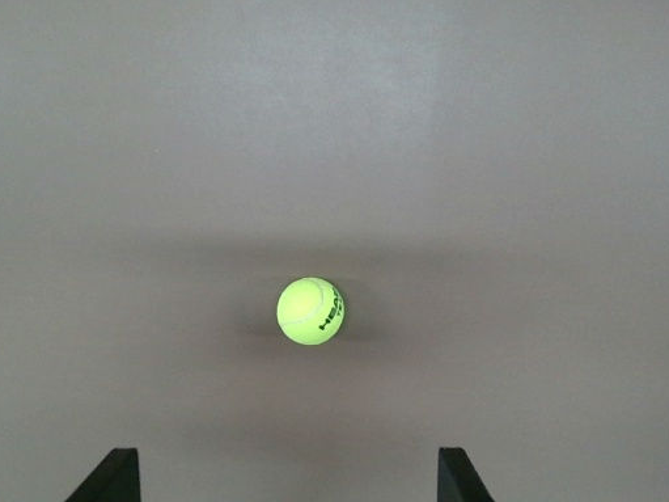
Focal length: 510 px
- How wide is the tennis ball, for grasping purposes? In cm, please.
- about 6.2 cm
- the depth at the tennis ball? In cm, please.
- about 46.7 cm
